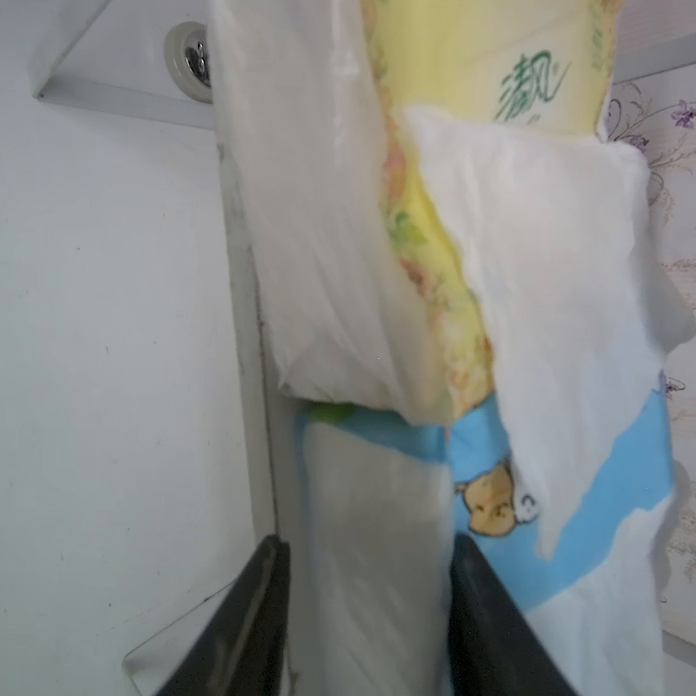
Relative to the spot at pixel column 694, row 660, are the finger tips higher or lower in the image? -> higher
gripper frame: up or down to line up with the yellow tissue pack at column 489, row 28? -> up
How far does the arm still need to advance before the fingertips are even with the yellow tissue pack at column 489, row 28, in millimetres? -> 47 millimetres
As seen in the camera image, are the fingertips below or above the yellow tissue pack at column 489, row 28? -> below
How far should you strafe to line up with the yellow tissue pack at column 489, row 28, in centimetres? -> 2.8 centimetres right
